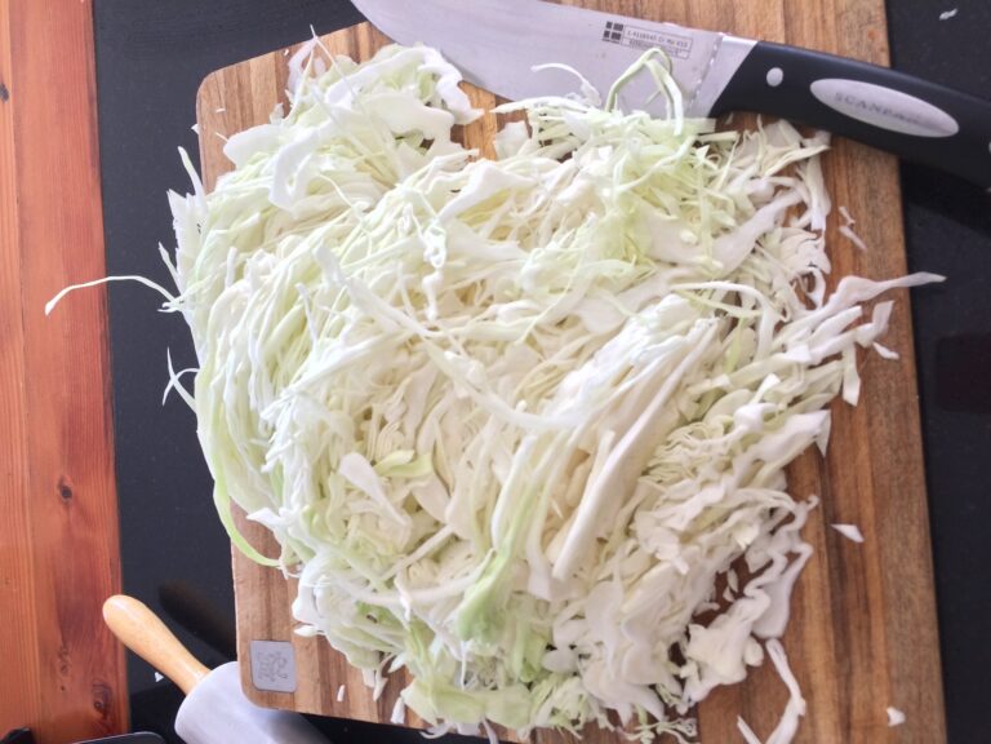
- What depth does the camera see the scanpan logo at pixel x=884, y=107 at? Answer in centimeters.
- ~38.0 centimeters
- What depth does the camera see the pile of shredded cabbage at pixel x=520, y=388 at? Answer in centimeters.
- ~39.4 centimeters
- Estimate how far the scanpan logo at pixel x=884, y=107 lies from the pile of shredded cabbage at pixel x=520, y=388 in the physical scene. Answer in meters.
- ~0.144 meters
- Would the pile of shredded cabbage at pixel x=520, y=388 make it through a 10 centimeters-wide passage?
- No
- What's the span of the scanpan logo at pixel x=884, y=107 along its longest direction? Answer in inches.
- ~1.9 inches
